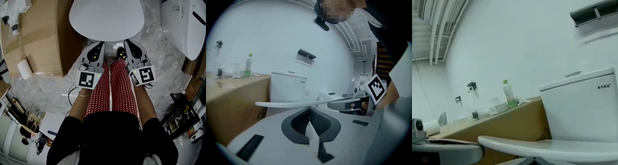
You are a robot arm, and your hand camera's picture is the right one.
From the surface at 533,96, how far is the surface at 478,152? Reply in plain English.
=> distance from the surface at 533,96 to the surface at 478,152 is roughly 77.9 centimeters
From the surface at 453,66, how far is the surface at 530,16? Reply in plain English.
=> distance from the surface at 453,66 to the surface at 530,16 is roughly 251.0 centimeters
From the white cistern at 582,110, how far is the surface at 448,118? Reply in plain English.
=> distance from the white cistern at 582,110 to the surface at 448,118 is roughly 376.8 centimeters
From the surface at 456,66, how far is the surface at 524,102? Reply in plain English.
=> distance from the surface at 456,66 to the surface at 524,102 is roughly 235.3 centimeters
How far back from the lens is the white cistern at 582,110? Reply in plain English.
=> The white cistern at 582,110 appears at a camera distance of 36.6 centimeters.
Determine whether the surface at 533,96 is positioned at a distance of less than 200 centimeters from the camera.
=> Yes.
